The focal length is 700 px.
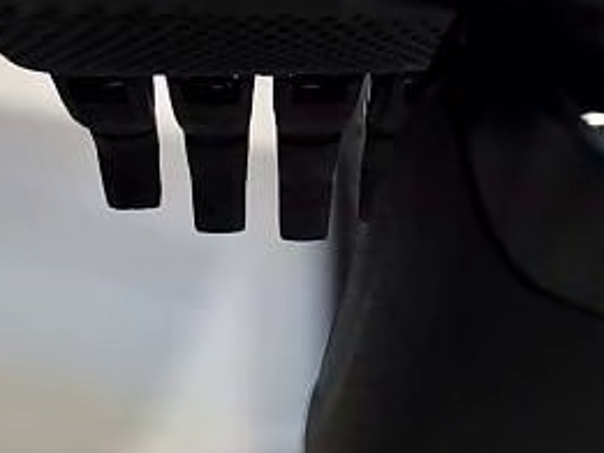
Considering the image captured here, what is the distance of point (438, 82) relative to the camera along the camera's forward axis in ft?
0.207

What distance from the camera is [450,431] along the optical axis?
71 mm

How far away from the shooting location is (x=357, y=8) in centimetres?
6.5

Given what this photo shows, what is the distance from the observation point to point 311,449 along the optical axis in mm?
88

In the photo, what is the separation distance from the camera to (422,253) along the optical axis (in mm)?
67

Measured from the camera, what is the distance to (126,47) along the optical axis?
0.258ft

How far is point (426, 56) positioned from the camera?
76 mm

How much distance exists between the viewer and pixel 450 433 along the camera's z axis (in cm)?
7.2

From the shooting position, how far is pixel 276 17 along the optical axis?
7.0cm
